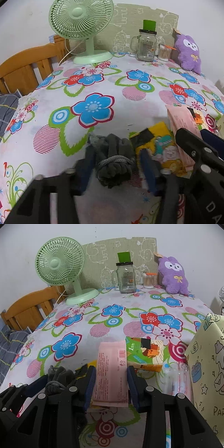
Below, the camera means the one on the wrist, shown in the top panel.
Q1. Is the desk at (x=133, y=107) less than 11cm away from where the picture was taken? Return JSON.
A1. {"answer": false}

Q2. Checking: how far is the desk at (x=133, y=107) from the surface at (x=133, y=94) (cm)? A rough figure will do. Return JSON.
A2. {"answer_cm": 4}

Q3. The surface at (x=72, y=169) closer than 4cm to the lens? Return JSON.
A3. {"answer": false}

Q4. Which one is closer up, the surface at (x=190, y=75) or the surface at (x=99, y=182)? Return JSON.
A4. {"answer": "surface at (x=99, y=182)"}

